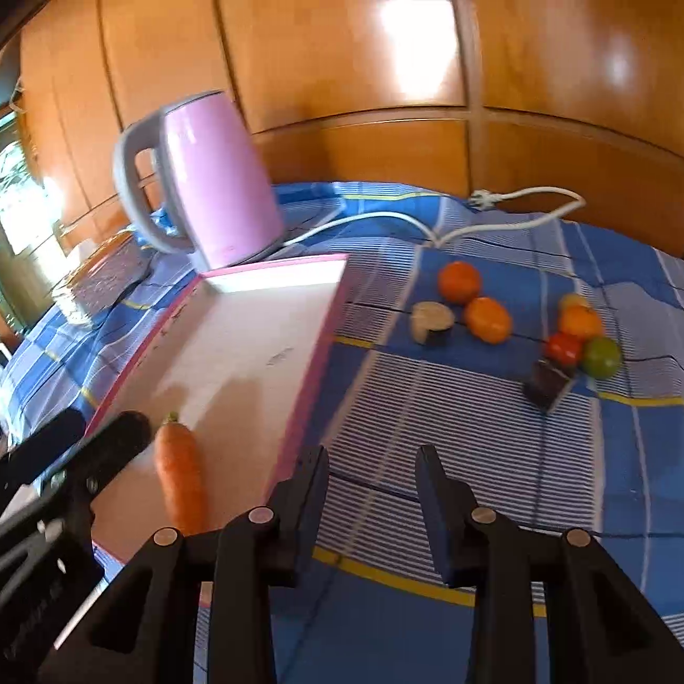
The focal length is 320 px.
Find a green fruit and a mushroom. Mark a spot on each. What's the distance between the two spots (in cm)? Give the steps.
Green fruit: at (601, 359), depth ≈ 19.8 cm
Mushroom: at (431, 320), depth ≈ 23.8 cm
Gap in the image plane ≈ 13.0 cm
Depth gap = 23.8 − 19.8 = 4.0 cm
Total distance = √(gap in the image plane² + depth gap²) = √(13.0² + 4.0²) = 13.6 cm
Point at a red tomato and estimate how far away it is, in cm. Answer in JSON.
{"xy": [562, 346], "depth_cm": 21.5}
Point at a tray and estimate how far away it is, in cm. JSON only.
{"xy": [320, 337], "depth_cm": 22.4}
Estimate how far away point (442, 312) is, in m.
0.244
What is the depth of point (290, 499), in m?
0.086
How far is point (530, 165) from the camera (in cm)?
35.4
